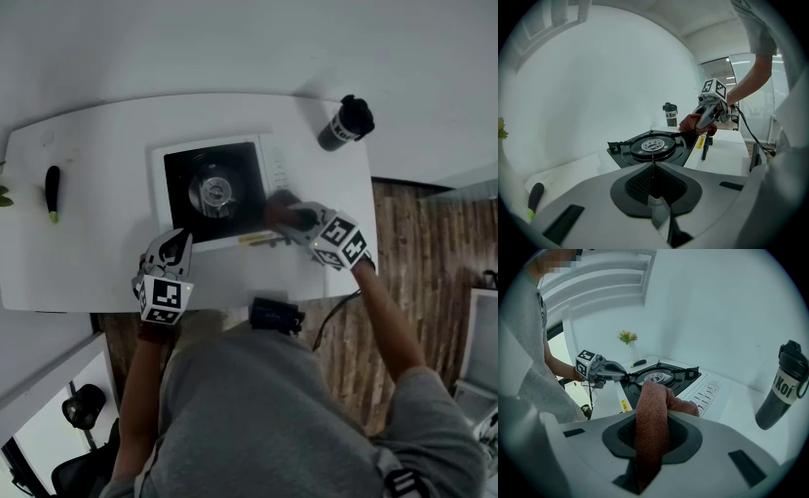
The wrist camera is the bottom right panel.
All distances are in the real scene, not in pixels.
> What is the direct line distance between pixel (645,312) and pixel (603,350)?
Somewhere around 722 millimeters.
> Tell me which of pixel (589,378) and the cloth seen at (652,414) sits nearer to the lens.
the cloth seen at (652,414)
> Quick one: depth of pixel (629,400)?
Maybe 168 millimeters.
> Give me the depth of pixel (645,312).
I'd estimate 809 millimeters.
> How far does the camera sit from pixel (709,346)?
About 325 millimeters.
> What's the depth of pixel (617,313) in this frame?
Depth: 692 millimeters.
